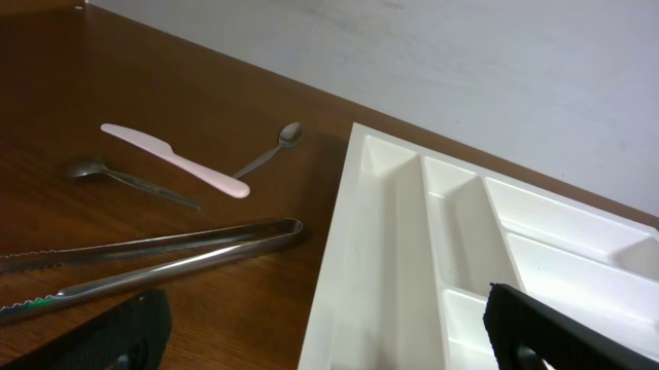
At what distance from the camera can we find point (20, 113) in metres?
0.339

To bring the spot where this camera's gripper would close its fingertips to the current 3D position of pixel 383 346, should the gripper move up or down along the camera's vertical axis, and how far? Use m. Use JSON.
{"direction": "down", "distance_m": 0.090}

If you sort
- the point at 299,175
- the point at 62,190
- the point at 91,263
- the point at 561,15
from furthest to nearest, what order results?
the point at 561,15 > the point at 299,175 > the point at 62,190 > the point at 91,263

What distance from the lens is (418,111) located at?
1.939ft

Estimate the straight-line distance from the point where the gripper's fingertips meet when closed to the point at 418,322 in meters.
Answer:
0.187

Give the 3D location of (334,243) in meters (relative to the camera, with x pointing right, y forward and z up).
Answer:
(0.002, 0.261, -0.045)

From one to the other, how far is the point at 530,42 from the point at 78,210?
600 millimetres

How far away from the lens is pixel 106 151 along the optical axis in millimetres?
333

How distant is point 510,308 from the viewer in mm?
84

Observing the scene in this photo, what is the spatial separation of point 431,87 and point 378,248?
343 mm

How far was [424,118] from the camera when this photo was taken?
59.6cm

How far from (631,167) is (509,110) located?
0.238 m

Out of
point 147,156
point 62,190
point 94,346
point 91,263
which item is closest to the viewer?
point 94,346

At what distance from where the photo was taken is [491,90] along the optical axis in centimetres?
54.6

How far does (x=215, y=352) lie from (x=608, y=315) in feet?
1.317

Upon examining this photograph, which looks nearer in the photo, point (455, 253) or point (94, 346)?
point (94, 346)

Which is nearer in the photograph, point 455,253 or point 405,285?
point 405,285

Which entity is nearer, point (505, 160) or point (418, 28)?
point (418, 28)

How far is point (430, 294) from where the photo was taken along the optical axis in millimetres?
258

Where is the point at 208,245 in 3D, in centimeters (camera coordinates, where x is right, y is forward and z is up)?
(-10.4, 28.2, -5.0)

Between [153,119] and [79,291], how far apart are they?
0.773 ft

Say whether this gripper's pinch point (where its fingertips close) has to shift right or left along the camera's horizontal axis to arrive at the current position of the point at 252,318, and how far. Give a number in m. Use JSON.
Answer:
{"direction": "left", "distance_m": 0.057}

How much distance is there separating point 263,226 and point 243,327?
0.097 metres

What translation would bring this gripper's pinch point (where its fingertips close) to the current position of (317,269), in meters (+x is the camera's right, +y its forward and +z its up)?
(-0.011, 0.201, -0.041)

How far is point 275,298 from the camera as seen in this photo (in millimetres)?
263

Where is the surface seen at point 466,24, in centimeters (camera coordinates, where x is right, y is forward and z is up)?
(20.4, 49.8, 24.3)

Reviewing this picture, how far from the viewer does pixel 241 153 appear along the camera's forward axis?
39.4 centimetres
